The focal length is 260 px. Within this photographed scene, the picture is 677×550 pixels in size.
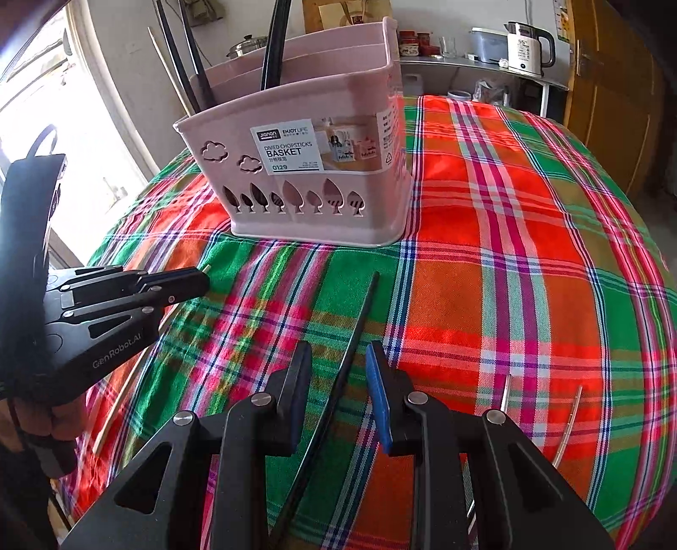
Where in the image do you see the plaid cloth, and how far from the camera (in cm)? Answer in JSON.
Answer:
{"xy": [529, 254], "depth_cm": 13.6}

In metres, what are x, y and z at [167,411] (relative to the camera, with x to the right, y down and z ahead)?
(-0.108, 0.081, 0.126)

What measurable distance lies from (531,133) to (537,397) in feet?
1.162

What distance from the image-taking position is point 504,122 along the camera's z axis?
27.1 cm

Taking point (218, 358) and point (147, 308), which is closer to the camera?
point (147, 308)

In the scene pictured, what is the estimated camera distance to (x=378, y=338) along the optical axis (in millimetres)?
132

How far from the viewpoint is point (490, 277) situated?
0.135 metres

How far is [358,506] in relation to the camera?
0.084 meters

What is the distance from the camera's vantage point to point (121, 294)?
13.9 centimetres

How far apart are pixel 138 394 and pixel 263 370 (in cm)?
10.8

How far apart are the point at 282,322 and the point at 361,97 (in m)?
0.126

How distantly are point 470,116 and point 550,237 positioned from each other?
0.265m

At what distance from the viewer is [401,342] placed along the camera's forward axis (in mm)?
127

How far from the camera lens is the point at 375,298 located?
5.72 inches

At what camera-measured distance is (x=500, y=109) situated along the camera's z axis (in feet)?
0.984

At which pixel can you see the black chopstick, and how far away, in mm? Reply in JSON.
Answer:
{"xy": [345, 366], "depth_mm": 126}

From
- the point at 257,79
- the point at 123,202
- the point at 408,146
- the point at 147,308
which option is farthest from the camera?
the point at 123,202

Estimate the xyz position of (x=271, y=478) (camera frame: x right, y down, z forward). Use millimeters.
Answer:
(-31, 94, 98)

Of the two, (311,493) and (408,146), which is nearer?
(311,493)
